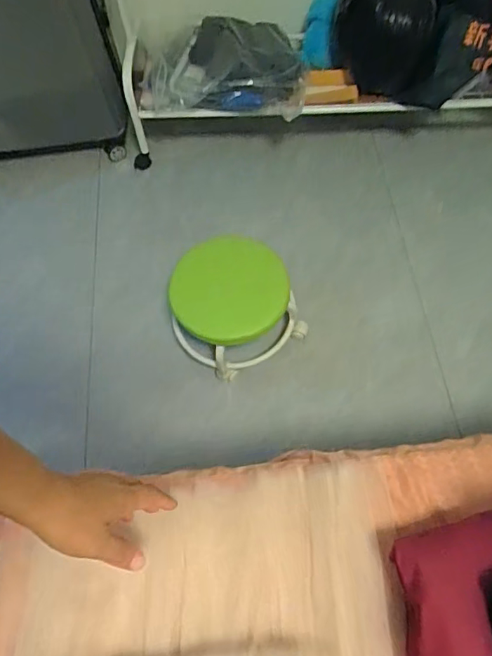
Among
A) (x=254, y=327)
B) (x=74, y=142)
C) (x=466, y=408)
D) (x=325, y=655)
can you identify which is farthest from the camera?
(x=74, y=142)

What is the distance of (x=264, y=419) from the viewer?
3.654 feet

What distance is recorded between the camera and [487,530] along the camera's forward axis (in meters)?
0.485

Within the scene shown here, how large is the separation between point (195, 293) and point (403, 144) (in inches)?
32.22

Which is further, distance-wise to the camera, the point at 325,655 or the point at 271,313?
the point at 271,313

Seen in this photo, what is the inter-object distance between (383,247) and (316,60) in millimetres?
507

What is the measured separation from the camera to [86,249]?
158.3 cm

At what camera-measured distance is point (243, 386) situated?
1265 millimetres

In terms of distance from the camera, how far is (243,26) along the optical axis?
1.366 metres

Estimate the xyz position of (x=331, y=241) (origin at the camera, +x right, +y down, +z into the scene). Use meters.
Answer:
(0.231, -0.236, 1.375)

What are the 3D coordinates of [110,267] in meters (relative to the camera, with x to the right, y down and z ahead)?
(-0.407, -0.183, 1.542)

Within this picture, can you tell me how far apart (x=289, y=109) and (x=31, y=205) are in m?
0.848

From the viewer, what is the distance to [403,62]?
3.856ft

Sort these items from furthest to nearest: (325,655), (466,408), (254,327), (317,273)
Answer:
(317,273) > (466,408) > (254,327) > (325,655)

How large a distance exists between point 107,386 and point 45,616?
3.013ft

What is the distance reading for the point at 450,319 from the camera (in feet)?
3.961

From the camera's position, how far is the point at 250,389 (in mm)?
1268

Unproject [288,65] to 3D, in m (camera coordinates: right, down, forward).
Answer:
(0.102, -0.635, 1.208)

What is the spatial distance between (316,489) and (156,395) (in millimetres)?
840

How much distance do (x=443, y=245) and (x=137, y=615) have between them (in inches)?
44.15

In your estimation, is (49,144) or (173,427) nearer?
(173,427)

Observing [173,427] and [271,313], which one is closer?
[271,313]

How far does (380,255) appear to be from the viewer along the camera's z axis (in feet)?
4.373
